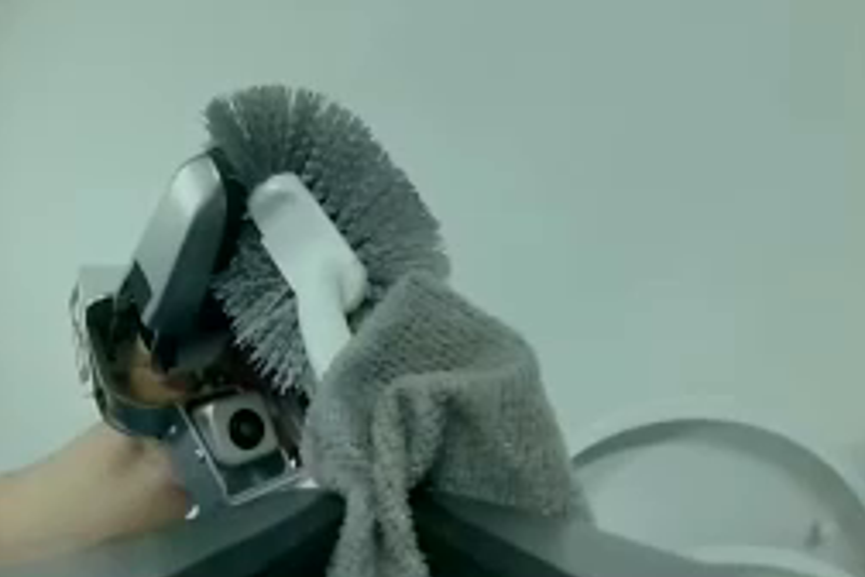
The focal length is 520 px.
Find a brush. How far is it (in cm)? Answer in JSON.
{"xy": [348, 221], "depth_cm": 18.9}
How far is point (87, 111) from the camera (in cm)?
98.4
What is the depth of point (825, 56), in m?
0.436
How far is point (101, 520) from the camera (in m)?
0.254
